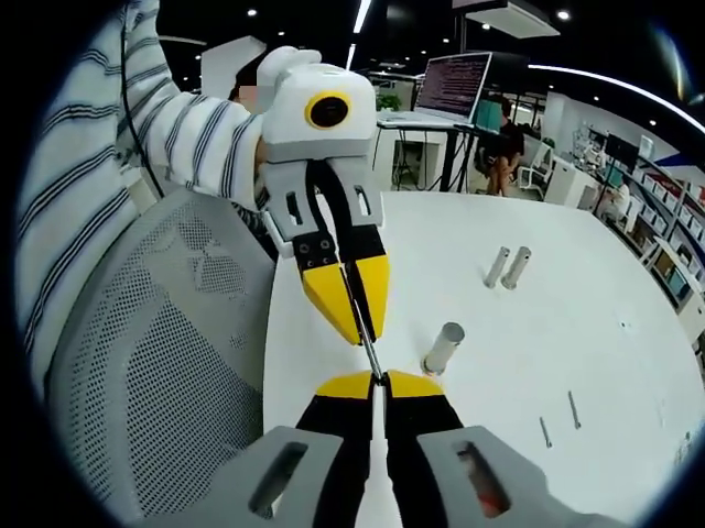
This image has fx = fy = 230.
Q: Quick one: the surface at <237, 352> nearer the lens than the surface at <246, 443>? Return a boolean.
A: False
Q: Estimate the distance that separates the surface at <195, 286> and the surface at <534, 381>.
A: 37.5cm.
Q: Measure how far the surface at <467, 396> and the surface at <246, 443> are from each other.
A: 22.2cm.
